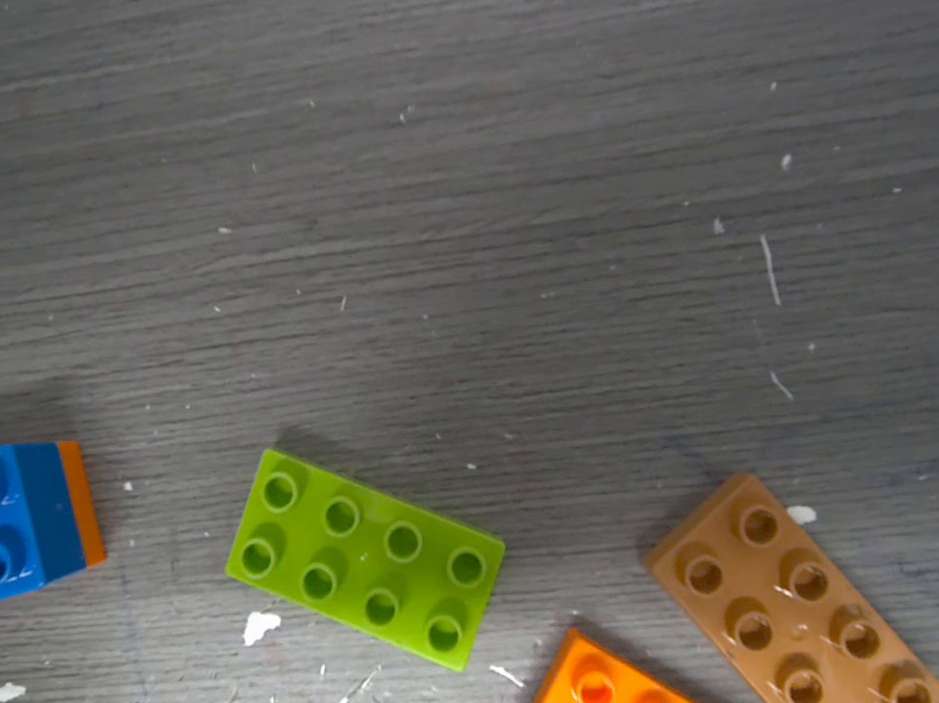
- width across the green brick: 3.1 cm
- tan brick position in the image: <798, 626>
